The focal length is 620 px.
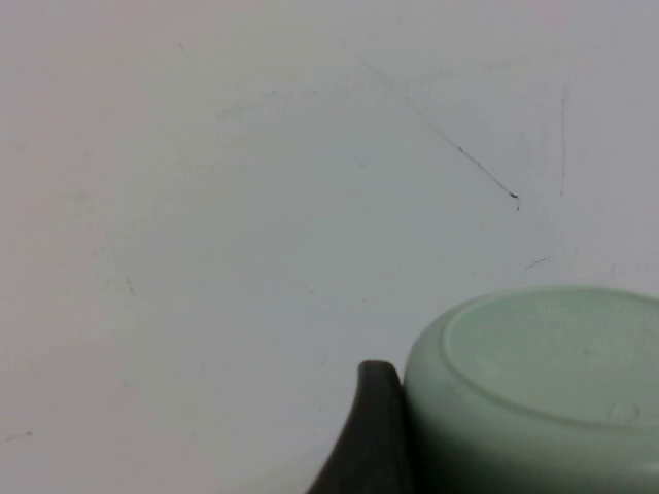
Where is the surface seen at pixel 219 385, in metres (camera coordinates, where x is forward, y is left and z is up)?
(0.303, 0.054, -0.064)

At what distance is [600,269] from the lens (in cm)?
40.7

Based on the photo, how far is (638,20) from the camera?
0.369 metres

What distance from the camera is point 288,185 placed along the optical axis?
0.293 meters

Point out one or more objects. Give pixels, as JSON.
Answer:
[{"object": "cup", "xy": [545, 380]}]

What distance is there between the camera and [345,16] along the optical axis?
0.956 feet

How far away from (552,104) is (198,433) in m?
0.262

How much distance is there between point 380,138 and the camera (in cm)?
31.1

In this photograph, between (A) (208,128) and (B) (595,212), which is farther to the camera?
(B) (595,212)

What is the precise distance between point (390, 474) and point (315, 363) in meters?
0.250

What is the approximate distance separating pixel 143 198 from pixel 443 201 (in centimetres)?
15.8

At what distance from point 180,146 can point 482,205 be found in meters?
0.172

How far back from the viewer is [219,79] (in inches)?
10.54

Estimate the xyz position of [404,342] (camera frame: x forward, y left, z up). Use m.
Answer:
(0.346, -0.039, -0.049)

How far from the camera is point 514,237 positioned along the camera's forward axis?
0.369 metres

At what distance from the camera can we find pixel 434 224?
1.115 feet
